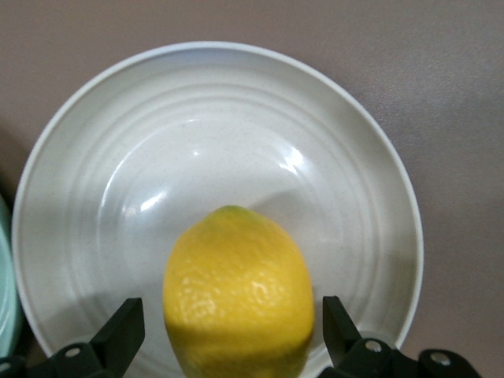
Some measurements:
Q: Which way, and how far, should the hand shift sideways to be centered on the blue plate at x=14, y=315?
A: left: 119 millimeters
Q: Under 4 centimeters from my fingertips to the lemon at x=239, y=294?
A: no
